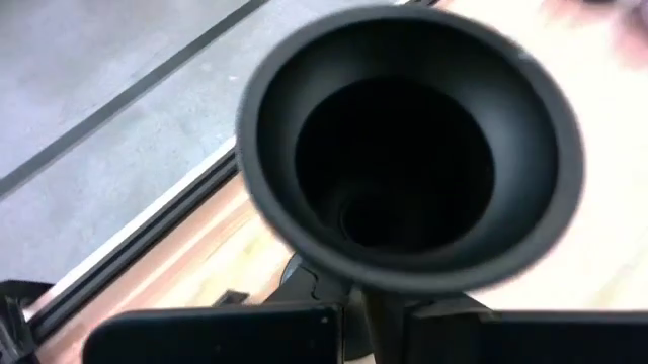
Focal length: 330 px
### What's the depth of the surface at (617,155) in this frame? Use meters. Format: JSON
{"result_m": 0.359}

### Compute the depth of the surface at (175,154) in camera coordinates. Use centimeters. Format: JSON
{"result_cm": 162.7}

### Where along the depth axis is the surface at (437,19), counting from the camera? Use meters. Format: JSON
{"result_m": 0.074}

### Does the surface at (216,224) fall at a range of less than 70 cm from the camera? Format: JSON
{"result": true}

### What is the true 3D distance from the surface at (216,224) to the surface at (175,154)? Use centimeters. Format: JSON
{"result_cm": 140.5}

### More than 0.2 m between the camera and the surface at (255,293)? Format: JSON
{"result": true}

